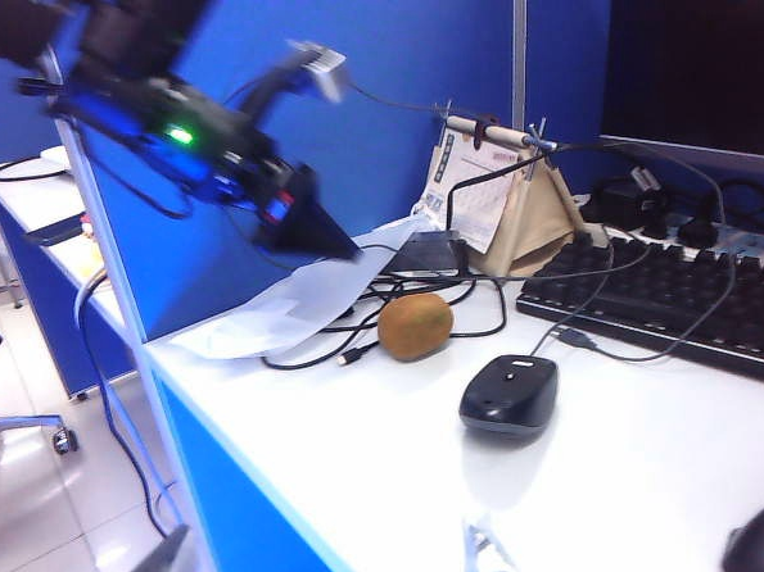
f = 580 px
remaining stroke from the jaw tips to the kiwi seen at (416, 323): 14.3 in
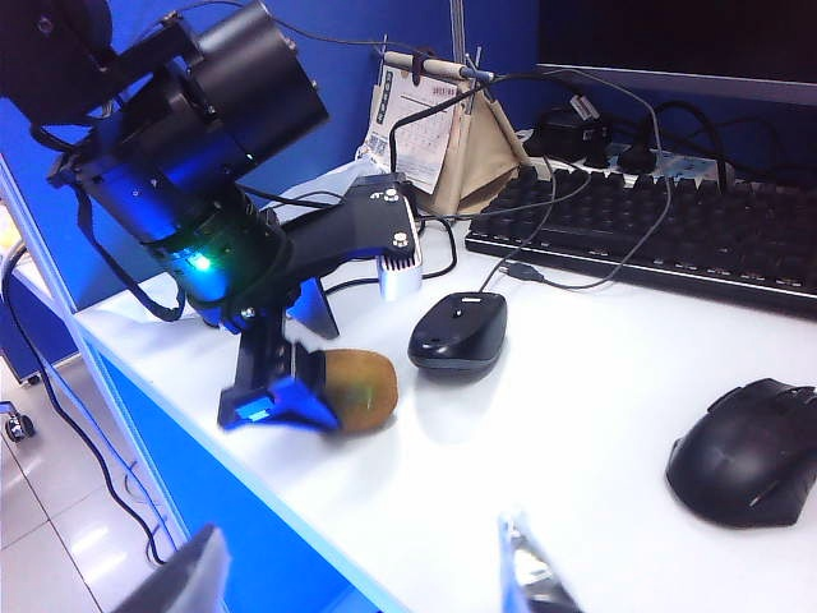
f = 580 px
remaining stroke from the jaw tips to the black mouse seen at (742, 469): 6.0 in
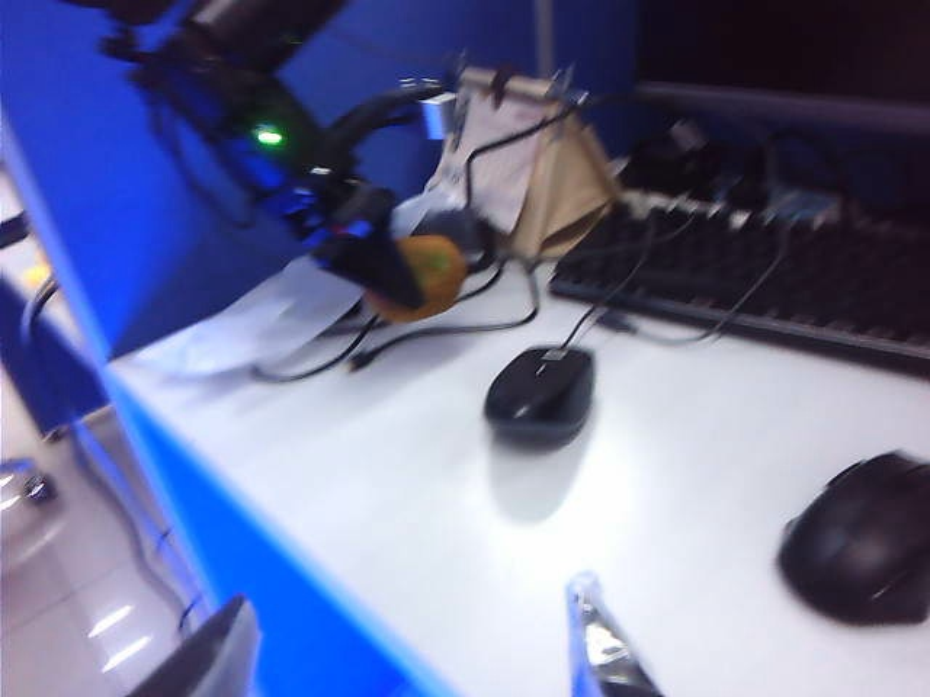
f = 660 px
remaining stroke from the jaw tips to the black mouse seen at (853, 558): 5.7 in
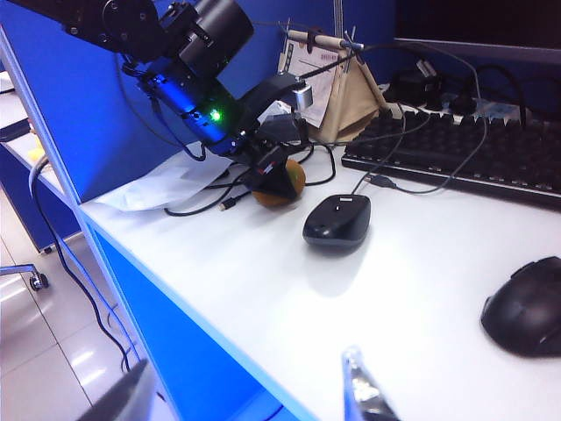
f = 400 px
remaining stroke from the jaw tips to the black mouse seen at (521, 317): 6.1 in
